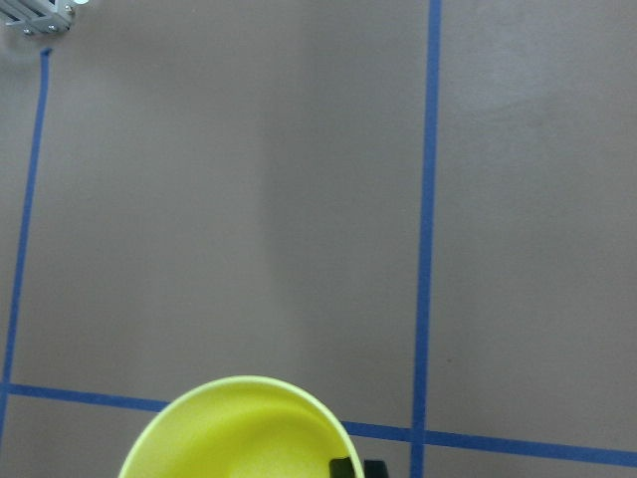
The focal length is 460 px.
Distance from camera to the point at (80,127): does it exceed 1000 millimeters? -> no
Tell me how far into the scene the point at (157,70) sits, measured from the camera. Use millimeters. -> 451
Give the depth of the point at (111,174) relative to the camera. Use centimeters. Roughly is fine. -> 45
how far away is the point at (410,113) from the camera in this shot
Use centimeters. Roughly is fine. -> 38
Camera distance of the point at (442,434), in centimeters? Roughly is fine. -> 34
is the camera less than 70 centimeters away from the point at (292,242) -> yes
